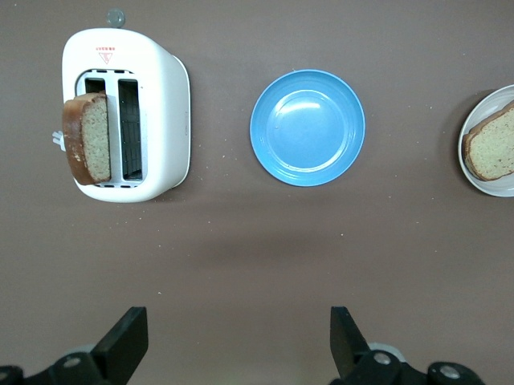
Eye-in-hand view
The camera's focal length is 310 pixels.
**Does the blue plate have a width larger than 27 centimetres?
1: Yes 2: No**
2

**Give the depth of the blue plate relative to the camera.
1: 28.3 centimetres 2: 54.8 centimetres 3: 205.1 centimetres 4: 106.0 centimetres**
2

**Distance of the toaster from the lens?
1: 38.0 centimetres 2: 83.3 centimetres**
1

